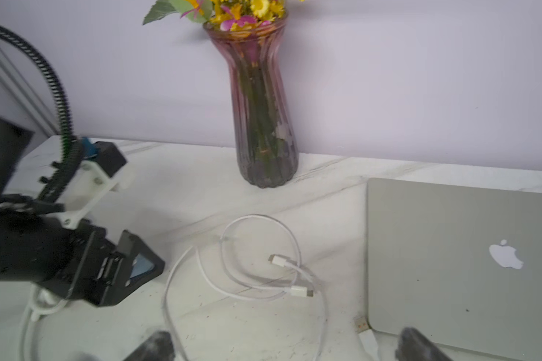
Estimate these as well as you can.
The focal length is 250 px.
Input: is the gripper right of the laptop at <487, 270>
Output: Nope.
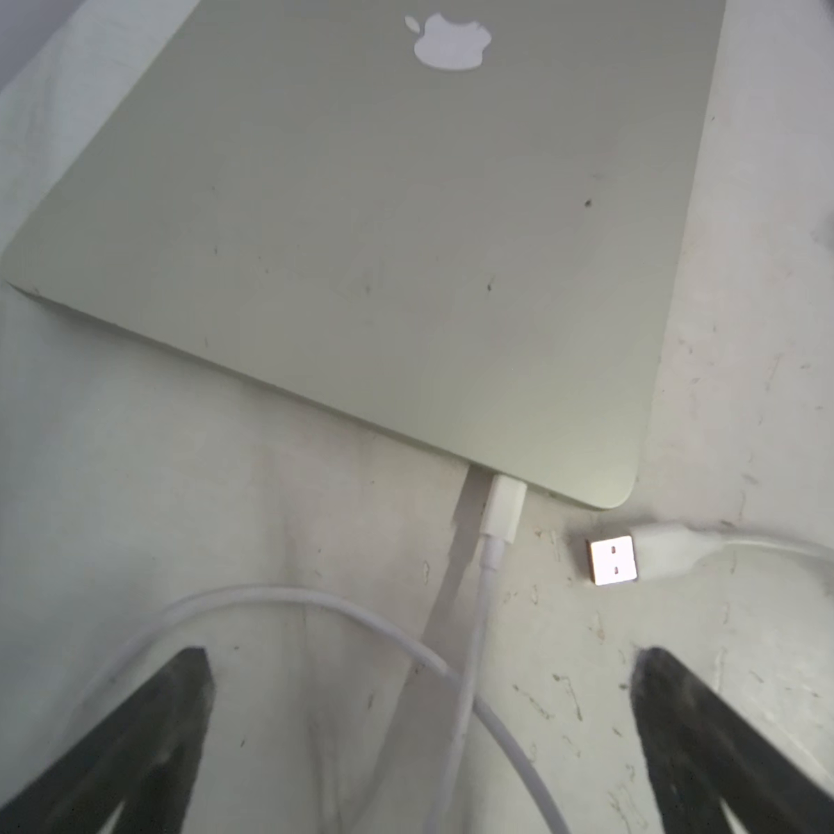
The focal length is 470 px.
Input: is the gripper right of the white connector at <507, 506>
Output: Nope.
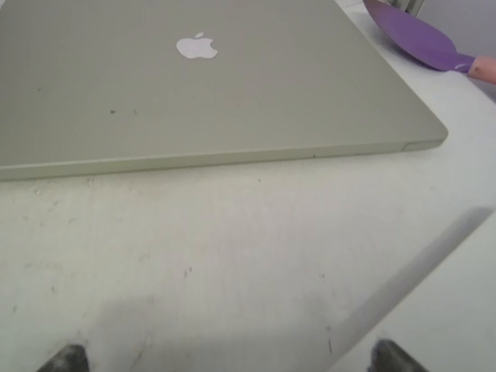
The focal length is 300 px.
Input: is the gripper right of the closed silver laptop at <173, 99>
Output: Yep.
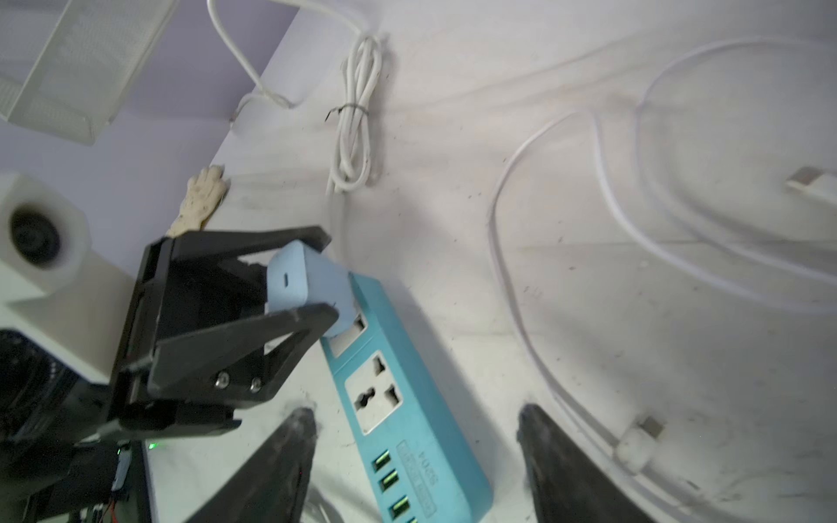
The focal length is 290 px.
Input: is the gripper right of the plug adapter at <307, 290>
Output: Yep.
